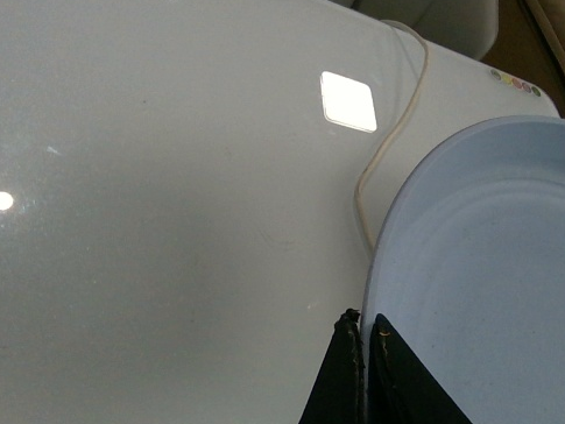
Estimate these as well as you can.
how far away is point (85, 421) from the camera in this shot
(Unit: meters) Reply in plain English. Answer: Roughly 0.304 m from the viewpoint.
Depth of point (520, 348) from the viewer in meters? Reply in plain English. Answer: Its depth is about 0.130 m.
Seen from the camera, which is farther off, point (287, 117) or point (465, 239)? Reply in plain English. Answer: Farther: point (287, 117)
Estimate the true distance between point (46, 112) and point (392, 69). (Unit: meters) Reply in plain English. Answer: That's roughly 0.449 m.
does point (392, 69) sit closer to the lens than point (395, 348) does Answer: no
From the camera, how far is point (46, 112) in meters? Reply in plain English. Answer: About 0.395 m.
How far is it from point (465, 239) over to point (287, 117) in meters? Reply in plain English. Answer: That's roughly 0.392 m.
